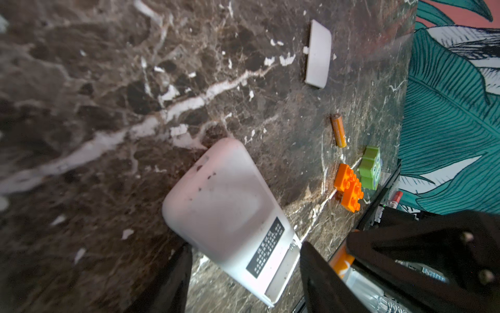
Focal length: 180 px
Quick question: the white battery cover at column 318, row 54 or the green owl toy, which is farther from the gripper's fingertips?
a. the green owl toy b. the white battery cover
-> a
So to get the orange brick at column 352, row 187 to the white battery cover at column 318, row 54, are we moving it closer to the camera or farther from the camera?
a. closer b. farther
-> a
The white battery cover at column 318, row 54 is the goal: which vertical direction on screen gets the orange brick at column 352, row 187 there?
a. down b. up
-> b
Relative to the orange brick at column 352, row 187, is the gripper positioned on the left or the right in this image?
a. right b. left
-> b
